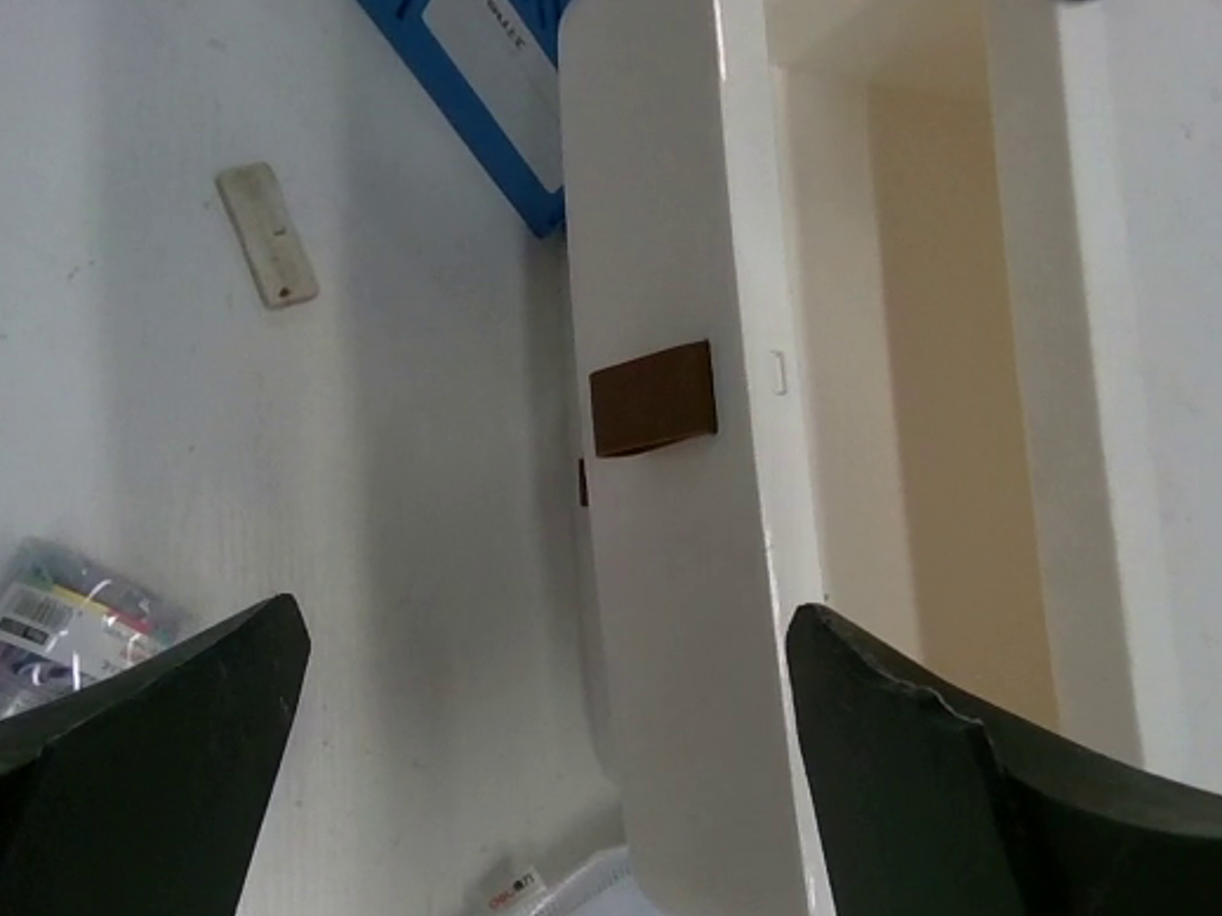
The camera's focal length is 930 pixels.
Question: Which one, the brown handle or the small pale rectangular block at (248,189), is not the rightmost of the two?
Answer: The small pale rectangular block

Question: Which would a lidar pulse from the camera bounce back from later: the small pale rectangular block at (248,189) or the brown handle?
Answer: The small pale rectangular block

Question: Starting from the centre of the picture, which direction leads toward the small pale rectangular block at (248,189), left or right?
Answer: Left

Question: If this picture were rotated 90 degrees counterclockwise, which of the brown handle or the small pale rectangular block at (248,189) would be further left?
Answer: The small pale rectangular block

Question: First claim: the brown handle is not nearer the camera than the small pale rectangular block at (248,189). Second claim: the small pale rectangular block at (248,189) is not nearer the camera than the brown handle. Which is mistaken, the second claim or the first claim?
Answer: The first claim

